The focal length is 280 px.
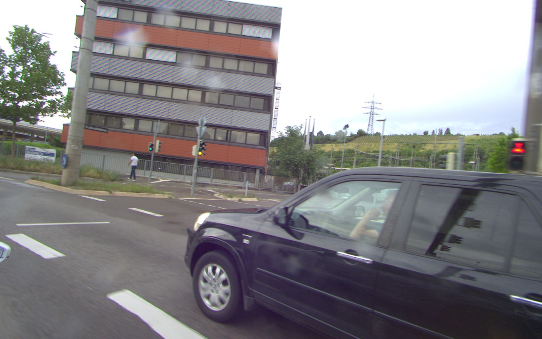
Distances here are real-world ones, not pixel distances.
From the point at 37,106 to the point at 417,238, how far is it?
73.0 feet

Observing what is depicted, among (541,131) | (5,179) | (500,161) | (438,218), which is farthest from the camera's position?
(500,161)

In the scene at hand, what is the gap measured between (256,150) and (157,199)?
63.9 ft

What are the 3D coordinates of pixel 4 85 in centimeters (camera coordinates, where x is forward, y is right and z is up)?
(1656, -1589, 525)

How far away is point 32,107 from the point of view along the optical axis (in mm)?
20060

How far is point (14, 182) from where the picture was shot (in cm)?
1179

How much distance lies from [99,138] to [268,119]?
19.1 meters

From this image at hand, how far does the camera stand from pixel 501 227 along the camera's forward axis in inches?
62.7

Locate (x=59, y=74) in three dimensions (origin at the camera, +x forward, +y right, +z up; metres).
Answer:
(19.44, -14.86, 6.87)

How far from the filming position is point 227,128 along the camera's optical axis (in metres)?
31.8

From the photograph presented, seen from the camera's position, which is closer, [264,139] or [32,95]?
[32,95]

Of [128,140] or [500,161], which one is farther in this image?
[128,140]

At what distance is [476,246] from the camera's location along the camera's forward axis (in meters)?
2.88

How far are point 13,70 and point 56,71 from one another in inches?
103

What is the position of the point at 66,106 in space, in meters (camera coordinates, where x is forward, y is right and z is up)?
(19.22, -14.21, 4.71)

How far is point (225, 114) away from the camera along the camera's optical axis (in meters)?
31.6

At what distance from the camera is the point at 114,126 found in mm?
31915

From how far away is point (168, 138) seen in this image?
3139cm

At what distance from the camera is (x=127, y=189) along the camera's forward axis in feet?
41.3

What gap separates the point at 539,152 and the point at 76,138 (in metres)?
14.8

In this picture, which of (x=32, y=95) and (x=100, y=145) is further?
(x=100, y=145)

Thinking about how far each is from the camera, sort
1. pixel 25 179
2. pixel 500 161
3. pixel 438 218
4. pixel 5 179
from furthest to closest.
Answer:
pixel 500 161, pixel 25 179, pixel 5 179, pixel 438 218

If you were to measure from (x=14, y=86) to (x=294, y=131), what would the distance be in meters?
23.8
